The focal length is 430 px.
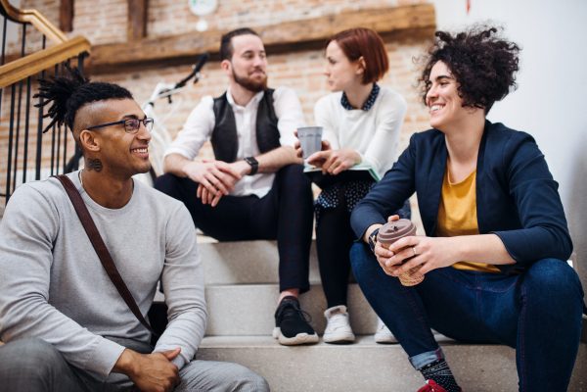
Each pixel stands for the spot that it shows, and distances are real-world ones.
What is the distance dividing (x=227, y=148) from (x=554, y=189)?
1383mm

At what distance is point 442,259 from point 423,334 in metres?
0.27

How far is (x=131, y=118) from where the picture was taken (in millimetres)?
1297

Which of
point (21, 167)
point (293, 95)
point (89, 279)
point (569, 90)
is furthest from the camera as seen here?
point (21, 167)

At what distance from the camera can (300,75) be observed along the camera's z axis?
425 centimetres

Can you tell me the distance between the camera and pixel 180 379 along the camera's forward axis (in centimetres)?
112

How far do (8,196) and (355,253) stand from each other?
1.58 metres

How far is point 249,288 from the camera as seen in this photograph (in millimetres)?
1713

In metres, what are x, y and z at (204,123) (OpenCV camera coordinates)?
(-0.43, -0.35, 2.07)

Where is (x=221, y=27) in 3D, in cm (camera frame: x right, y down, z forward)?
(-75, -174, 445)

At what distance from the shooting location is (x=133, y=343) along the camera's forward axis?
1.18m

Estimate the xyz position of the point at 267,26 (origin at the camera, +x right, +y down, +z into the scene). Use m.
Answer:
(-0.25, -1.64, 4.18)

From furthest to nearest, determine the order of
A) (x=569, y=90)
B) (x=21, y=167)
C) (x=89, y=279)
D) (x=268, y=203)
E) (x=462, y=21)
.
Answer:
1. (x=21, y=167)
2. (x=462, y=21)
3. (x=268, y=203)
4. (x=569, y=90)
5. (x=89, y=279)

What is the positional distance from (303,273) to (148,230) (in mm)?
578

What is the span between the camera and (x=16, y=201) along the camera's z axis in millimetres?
1099

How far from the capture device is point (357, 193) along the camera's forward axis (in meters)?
1.63

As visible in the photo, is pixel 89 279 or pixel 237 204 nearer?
pixel 89 279

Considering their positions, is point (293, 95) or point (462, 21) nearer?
point (293, 95)

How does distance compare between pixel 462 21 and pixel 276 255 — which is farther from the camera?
pixel 462 21

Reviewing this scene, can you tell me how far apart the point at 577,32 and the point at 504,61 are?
25 cm

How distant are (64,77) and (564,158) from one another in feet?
5.52

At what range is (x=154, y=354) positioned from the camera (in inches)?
43.3

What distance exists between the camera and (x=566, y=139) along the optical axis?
1.47 m
